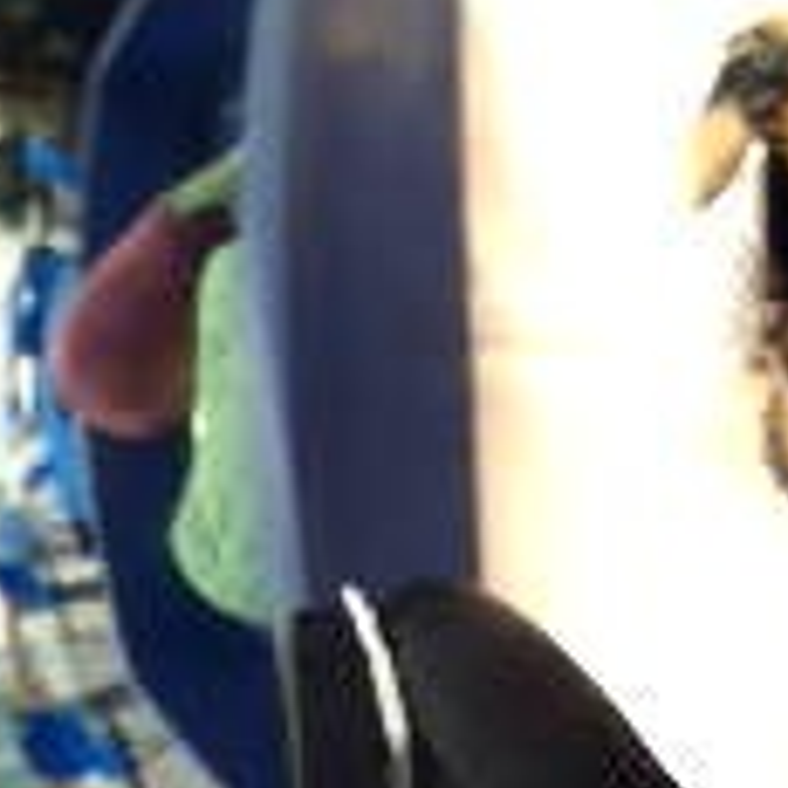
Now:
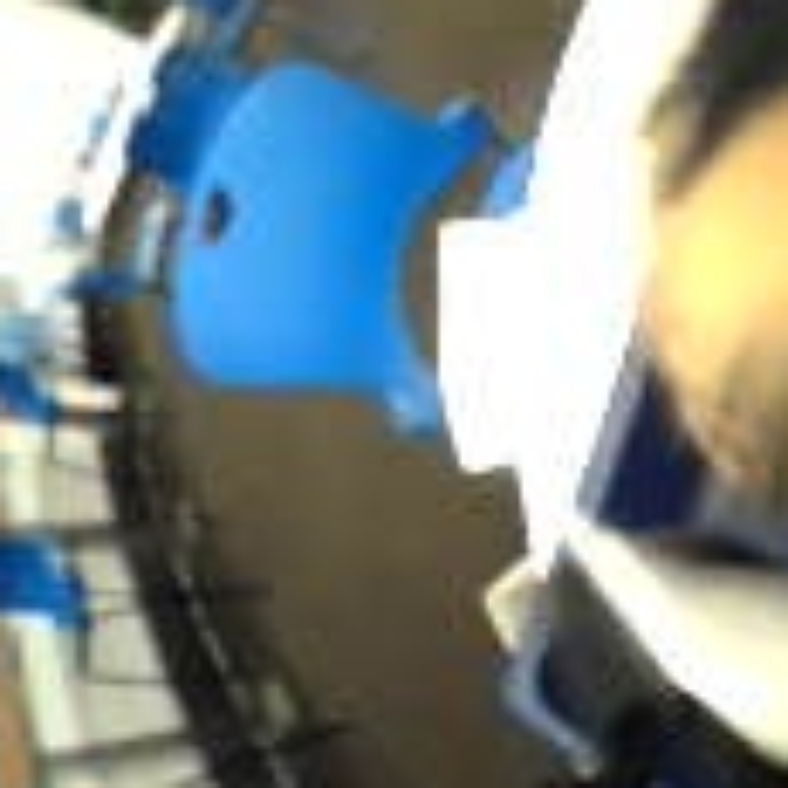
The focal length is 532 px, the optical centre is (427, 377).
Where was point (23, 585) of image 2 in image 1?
[68, 752]
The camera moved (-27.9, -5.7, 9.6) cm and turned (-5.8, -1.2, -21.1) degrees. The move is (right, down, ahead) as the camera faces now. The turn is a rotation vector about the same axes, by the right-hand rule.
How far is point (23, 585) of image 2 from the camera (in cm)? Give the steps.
In image 1: (68, 752)
Lens distortion: too large to triangulate
Depth ≈ 150.7 cm
